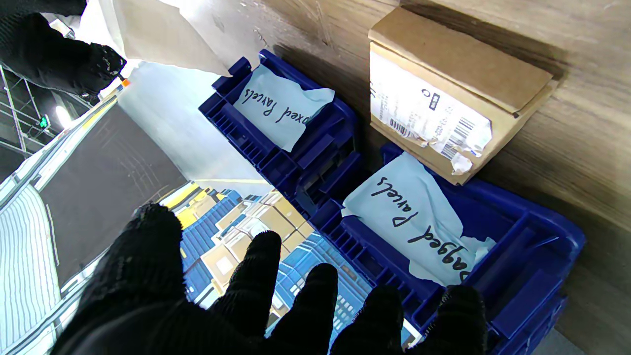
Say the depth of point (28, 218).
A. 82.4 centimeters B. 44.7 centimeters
A. 82.4 centimeters
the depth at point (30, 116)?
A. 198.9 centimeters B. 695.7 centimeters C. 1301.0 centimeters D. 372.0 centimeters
D. 372.0 centimeters
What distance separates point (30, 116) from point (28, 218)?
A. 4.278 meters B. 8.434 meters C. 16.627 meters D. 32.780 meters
A. 4.278 meters
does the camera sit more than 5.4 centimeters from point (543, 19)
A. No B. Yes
B. Yes
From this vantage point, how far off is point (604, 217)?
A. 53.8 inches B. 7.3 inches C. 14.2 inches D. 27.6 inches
B. 7.3 inches
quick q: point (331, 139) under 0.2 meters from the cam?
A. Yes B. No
B. No
